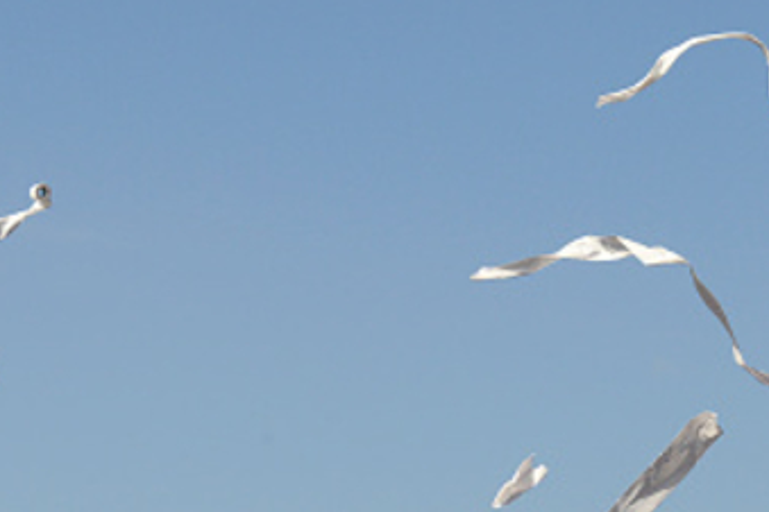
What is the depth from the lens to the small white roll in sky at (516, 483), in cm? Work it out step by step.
Opposite edges: (535, 458), (492, 509)
Real span across the line of sight ~ 22.8 cm
Span in pixels = sqrt((535 - 492)**2 + (509 - 458)**2) = 67 px
Focal length ~ 2240 px
Distance from the camera = focal length * real span / span in pixels = 2240 * 22.8 / 67 = 762.3 cm
